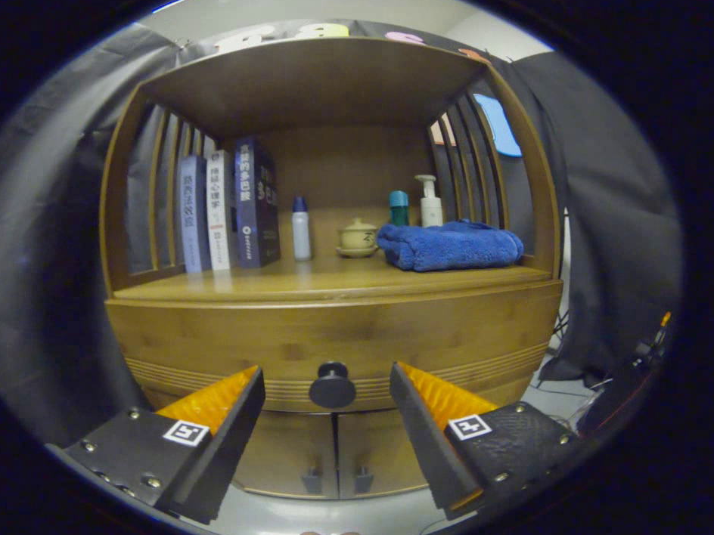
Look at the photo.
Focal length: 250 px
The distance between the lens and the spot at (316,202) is 21.3 inches.
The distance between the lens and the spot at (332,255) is 21.2 inches.
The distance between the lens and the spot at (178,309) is 7.2 inches.
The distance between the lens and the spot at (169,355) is 7.4 inches.
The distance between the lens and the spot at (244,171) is 14.2 inches.
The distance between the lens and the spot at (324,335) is 7.9 inches.
